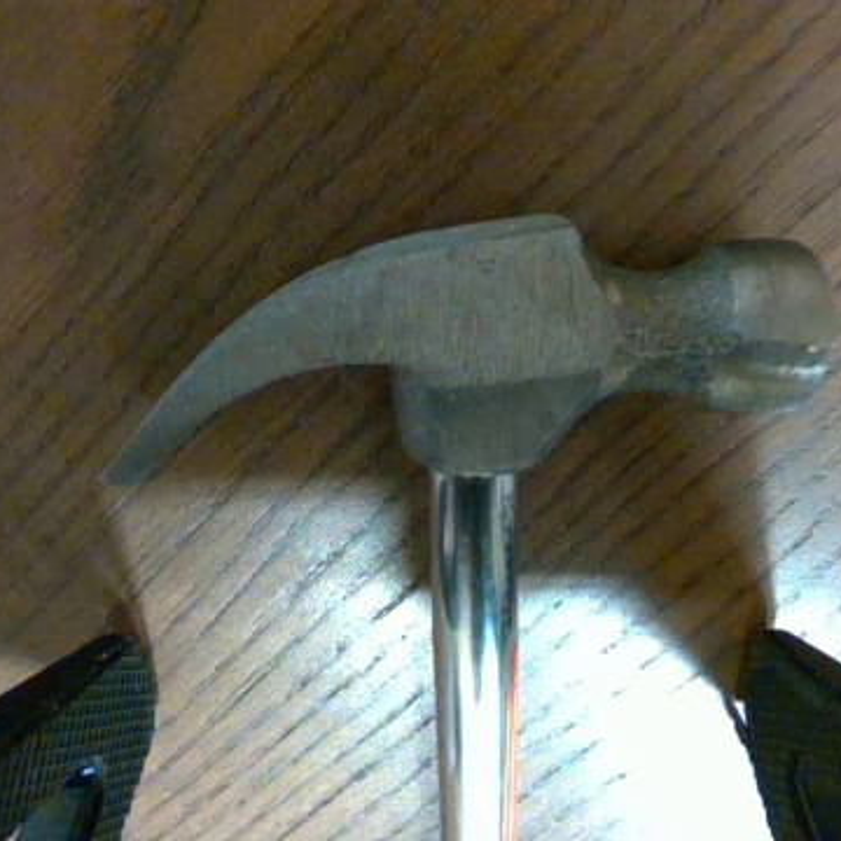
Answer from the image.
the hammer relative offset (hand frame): right 0.3 inches / up 1.9 inches / back 0.1 inches
